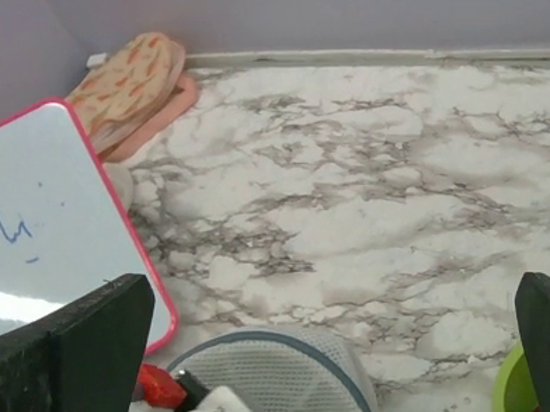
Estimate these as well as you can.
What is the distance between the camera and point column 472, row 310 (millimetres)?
533
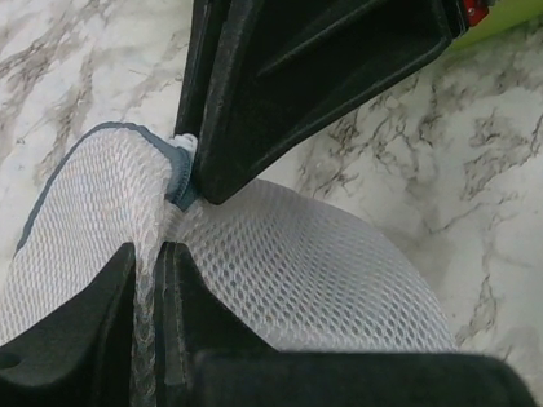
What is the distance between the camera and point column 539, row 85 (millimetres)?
418
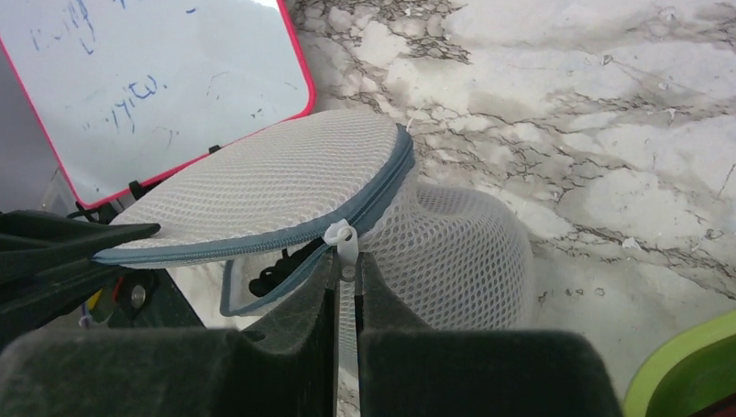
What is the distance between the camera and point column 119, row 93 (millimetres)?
467
